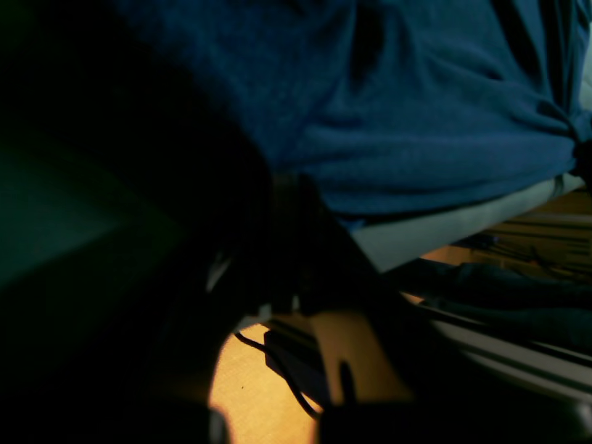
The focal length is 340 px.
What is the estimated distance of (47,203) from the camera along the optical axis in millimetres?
85

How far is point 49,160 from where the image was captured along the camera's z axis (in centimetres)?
8.5

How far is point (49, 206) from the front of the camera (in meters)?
0.085

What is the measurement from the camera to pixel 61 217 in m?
0.085

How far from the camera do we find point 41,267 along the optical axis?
0.269 ft

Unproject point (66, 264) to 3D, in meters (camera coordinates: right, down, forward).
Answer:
(-0.060, 0.011, 0.083)

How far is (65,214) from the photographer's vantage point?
0.086m

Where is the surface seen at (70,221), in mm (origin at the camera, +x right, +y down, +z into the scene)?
(-60, 0, 85)

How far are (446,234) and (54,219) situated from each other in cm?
20.2

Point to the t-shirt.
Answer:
(400, 124)

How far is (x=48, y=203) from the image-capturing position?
0.085 metres

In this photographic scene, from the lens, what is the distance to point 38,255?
8.3cm
